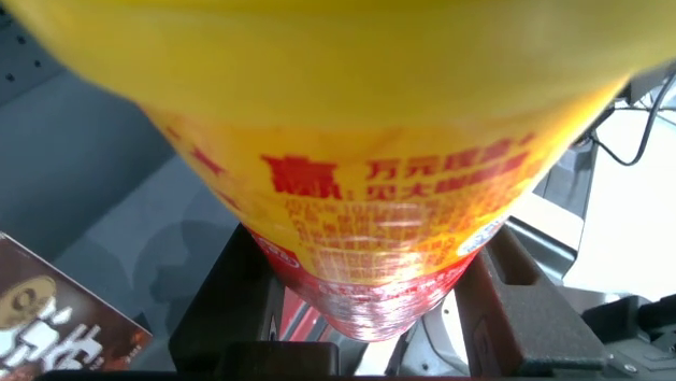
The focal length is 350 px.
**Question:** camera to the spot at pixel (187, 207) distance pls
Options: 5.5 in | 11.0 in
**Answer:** 11.0 in

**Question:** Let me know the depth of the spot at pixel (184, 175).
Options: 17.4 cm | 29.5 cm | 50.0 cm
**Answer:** 29.5 cm

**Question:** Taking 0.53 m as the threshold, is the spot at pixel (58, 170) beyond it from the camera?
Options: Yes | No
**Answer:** No

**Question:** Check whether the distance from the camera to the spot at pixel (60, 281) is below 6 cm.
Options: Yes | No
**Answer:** No

